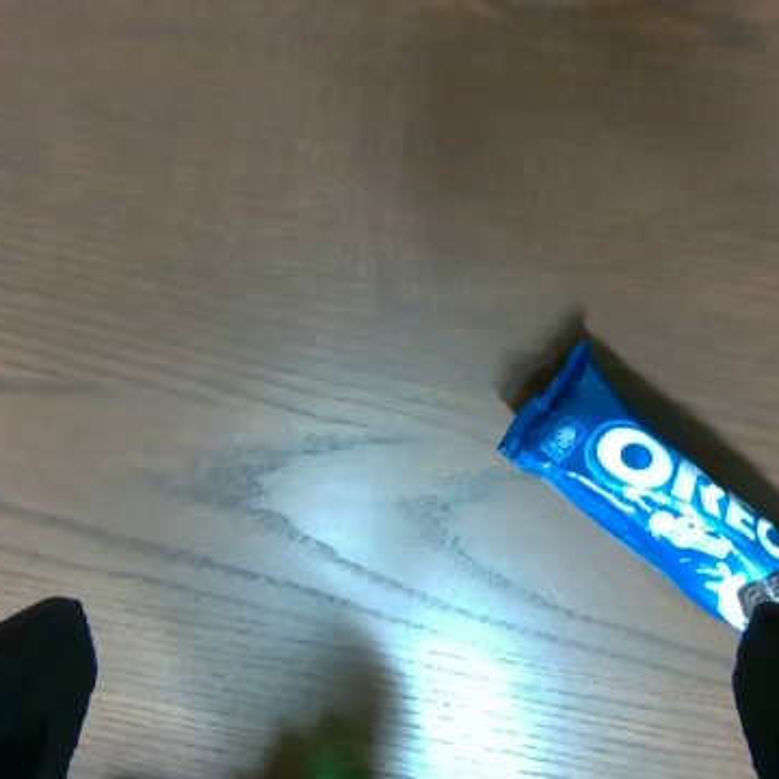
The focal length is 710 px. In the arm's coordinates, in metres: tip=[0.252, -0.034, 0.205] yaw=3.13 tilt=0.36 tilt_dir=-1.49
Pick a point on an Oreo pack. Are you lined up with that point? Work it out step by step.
Oreo pack: pixel (578, 440)
Where the gripper would land: (422, 418)
Offset right in the image ≈ 0.060 m
Offset up in the image ≈ -0.001 m
Image right, in the arm's axes = (cos(yaw), sin(yaw)) = (cos(3.13), sin(3.13)) = (-1.000, 0.012)
Image up, in the arm's axes = (-sin(yaw), cos(yaw)) = (-0.012, -1.000)
Move = offset right × image right + offset up × image up = 0.060 × (-1.000, 0.012) + (-0.001) × (-0.012, -1.000) = (-0.060, 0.002) m
New position = tip + move = (0.252, -0.034) + (-0.060, 0.002) = (0.192, -0.032) m
Distance to move = √((-0.060)² + 0.002²) = 0.060 m
Lined up (within 0.02 m)? 0.060 ≥ 0.02, so no
